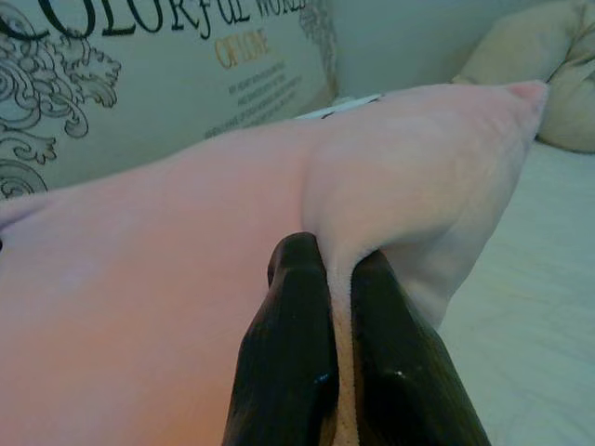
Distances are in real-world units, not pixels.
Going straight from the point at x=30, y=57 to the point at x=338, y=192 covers 35.3 centimetres.
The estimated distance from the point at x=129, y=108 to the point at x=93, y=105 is 4.3 centimetres.
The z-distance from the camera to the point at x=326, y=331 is 6.1 centimetres.
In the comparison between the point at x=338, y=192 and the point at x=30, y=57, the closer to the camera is the point at x=338, y=192.
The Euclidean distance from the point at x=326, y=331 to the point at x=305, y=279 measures 1.1 centimetres.
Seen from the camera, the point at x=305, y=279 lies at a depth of 6.9 centimetres.
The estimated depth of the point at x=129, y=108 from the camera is 41.0 centimetres.
